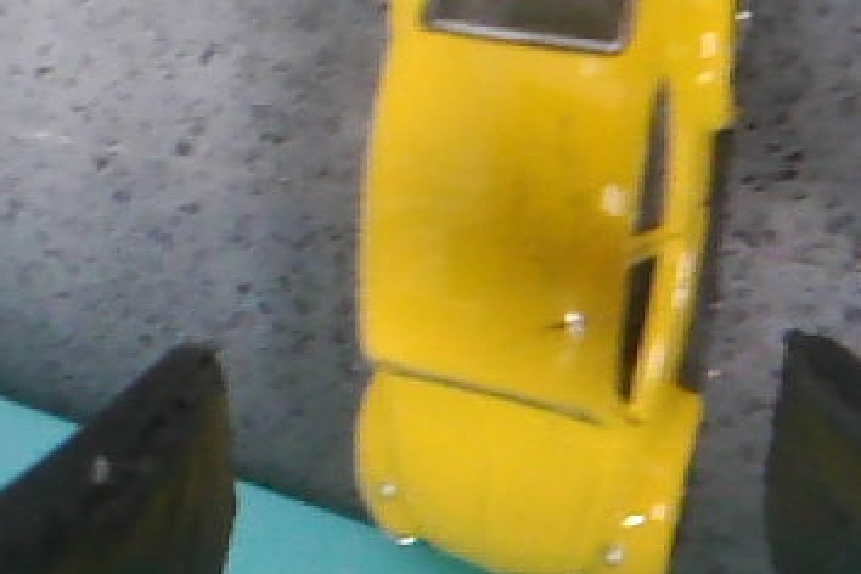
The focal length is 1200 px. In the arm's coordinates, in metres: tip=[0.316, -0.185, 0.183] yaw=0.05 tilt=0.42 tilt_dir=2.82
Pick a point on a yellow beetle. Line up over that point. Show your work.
Yellow beetle: at (553, 108)
Spot straight below the gripper: (560, 395)
Offset right in the image ~ -0.002 m
Offset up in the image ~ 0.033 m
Image right, in the arm's axes = (cos(yaw), sin(yaw)) = (cos(0.05), sin(0.05)) = (0.999, 0.050)
Image up, in the arm's axes = (-sin(yaw), cos(yaw)) = (-0.050, 0.999)
Move = offset right * image right + offset up * image up = -0.002 * (0.999, 0.050) + 0.033 * (-0.050, 0.999) = (-0.004, 0.033) m
Target = tip + move = (0.316, -0.185) + (-0.004, 0.033) = (0.312, -0.152) m
Length of the move = sqrt((-0.004)**2 + 0.033**2) = 0.033 m
Already lined up (within 0.02 m)? 0.033 >= 0.02, so no
